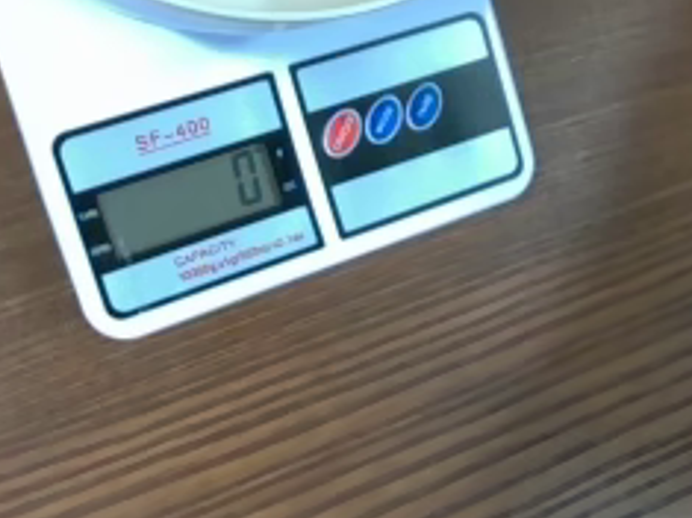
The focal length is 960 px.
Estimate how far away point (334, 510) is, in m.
0.302
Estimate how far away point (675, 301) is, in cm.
34.4
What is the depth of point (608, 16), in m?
0.348
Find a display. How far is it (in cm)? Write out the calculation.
Position in the image: (201, 195)
Opposite edges: (106, 230), (273, 171)
Size in pixels = √((273 − 106)² + (230 − 171)²) = 177 px
Real size ≈ 5.2 cm
Depth = focal length × real size ÷ size in pixels = 960 × 5.2 ÷ 177 = 28.2 cm
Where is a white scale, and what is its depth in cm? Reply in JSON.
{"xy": [248, 157], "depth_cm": 28.6}
